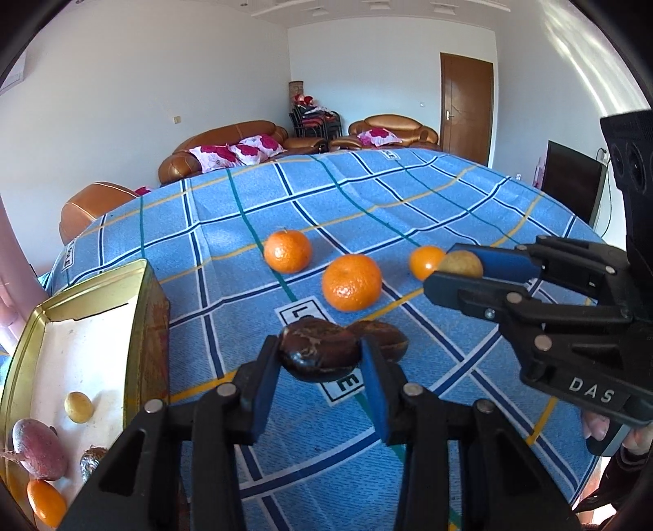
Input: Is the camera closer to the blue checked table at pixel [408, 196] than to the dark brown wrinkled round fruit at pixel [318, 354]? (yes/no)
Output: No.
Input: Figure out whether point [338, 71] or point [413, 314] is nearer the camera. Answer in a sentence.
Output: Point [413, 314] is closer to the camera.
Input: How far off is point [318, 360] from whoever took this picture? Answer in a sentence.
Output: I'd say 10.1 centimeters.
Input: Is point [325, 358] nearer the camera than point [300, 107] is? (yes/no)
Output: Yes.
